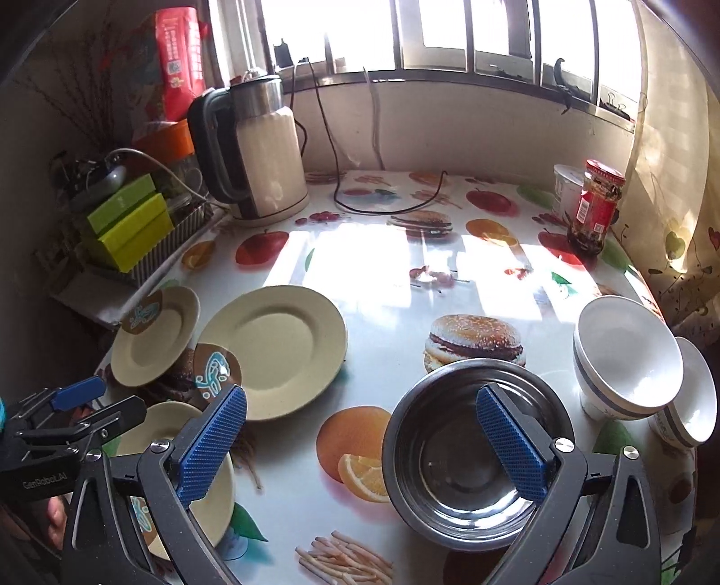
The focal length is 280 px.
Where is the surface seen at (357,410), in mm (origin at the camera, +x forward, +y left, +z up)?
(204, 1, -81)

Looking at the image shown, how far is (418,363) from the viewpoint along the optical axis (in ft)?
0.741

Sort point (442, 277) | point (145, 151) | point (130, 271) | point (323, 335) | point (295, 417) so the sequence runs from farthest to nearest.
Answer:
1. point (145, 151)
2. point (130, 271)
3. point (442, 277)
4. point (323, 335)
5. point (295, 417)

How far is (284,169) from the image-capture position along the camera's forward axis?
38.3 centimetres

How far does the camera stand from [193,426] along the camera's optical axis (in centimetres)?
7.5

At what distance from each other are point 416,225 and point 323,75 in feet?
1.286

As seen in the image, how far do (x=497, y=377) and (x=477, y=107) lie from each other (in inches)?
19.89

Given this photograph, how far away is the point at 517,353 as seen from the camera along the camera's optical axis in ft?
0.717

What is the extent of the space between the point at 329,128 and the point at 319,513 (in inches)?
24.86

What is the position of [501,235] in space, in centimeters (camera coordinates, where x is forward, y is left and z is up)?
(34.4, -20.1, 9.8)

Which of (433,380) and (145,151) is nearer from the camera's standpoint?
(433,380)

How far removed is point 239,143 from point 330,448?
38.9 cm

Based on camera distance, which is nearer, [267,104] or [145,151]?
[267,104]

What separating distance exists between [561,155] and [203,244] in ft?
2.335

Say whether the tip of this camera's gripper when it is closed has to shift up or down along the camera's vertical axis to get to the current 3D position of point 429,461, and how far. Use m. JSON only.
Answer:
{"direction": "down", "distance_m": 0.072}

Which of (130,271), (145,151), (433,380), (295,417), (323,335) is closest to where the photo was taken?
(433,380)

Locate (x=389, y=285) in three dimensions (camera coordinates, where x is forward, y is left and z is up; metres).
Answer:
(0.293, -0.032, 0.021)

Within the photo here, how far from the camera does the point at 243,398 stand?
107 mm

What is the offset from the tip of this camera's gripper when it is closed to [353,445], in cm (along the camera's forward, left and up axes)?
(5.5, 0.6, -6.6)

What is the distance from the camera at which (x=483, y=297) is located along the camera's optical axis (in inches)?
10.59

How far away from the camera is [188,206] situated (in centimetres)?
45.8

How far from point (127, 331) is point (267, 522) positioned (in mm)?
293

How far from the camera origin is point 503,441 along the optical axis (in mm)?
80

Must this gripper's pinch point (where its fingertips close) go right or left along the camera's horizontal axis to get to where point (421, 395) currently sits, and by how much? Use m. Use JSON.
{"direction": "right", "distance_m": 0.038}

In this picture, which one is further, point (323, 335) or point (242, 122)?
point (242, 122)

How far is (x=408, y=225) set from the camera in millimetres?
372

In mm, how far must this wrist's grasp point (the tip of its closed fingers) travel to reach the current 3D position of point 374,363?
103
